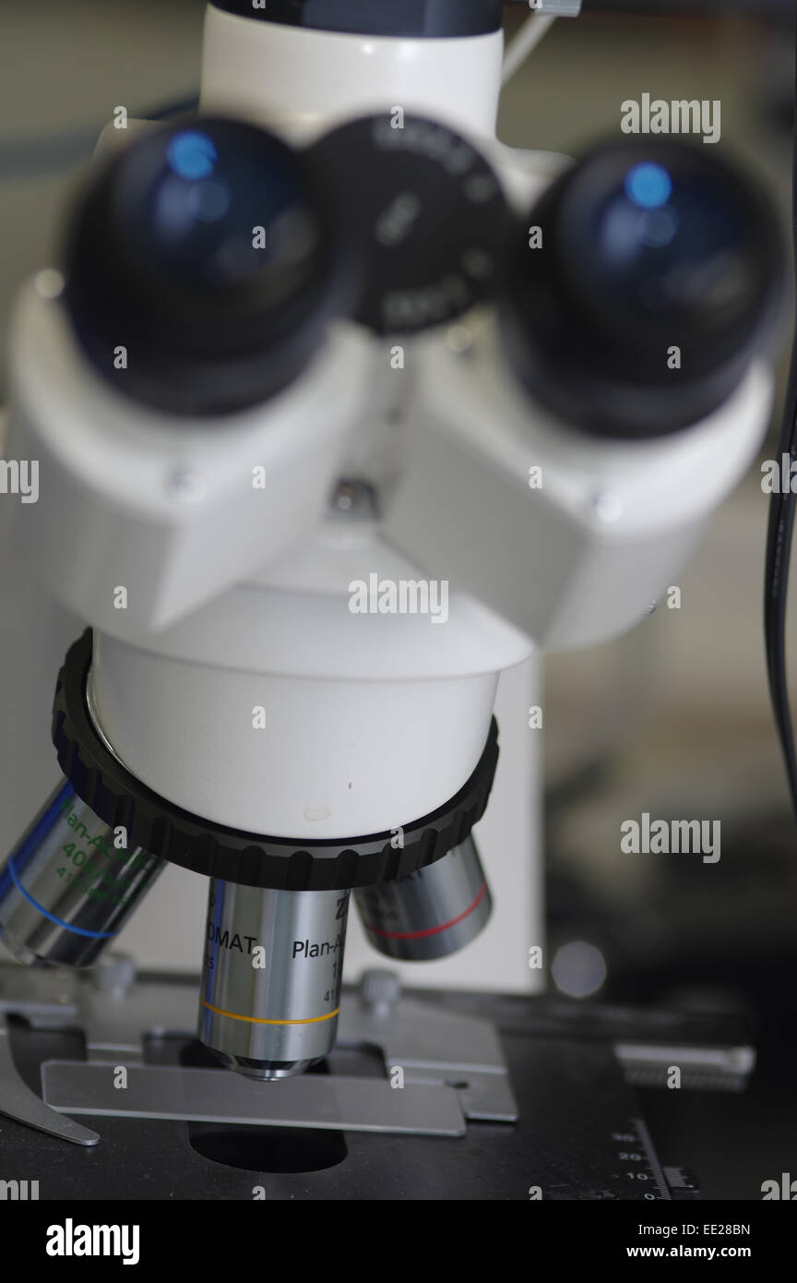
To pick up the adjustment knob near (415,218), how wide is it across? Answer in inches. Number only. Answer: 1.3
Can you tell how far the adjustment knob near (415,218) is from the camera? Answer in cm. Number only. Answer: 31.4
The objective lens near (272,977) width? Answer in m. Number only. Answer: 0.025
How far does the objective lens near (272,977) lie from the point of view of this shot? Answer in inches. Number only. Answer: 15.4
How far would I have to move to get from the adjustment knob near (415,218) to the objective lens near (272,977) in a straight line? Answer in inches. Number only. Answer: 5.8
